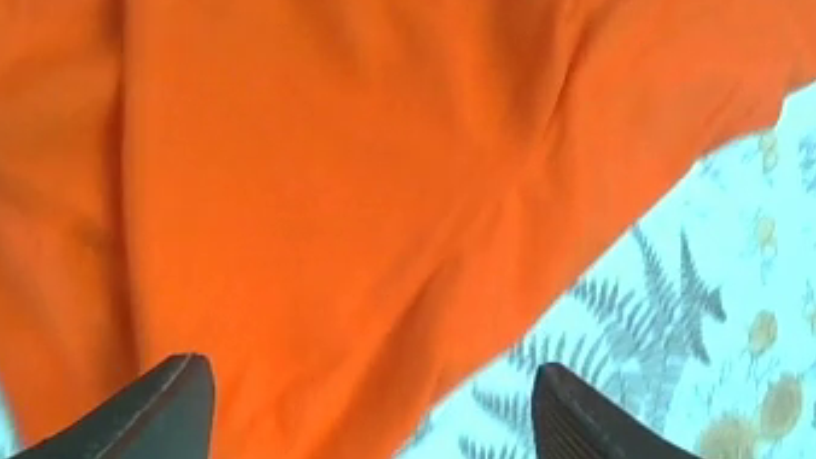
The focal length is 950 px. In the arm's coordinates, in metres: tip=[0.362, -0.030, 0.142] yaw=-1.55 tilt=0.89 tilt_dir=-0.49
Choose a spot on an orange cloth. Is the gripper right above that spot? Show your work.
Orange cloth: pixel (264, 25)
Where the gripper would land: (147, 285)
Offset right in the image ≈ 0.035 m
Offset up in the image ≈ 0.067 m
Image right, in the arm's axes = (cos(yaw), sin(yaw)) = (cos(-1.55), sin(-1.55)) = (0.021, -1.000)
Image up, in the arm's axes = (-sin(yaw), cos(yaw)) = (1.000, 0.021)
Move = offset right · image right + offset up · image up = 0.035 · (0.021, -1.000) + 0.067 · (1.000, 0.021) = (0.068, -0.034) m
New position = tip + move = (0.362, -0.030) + (0.068, -0.034) = (0.430, -0.064) m
Distance to move = √(0.068² + (-0.034)²) = 0.076 m
Lined up (within 0.02 m)? 0.076 ≥ 0.02, so no
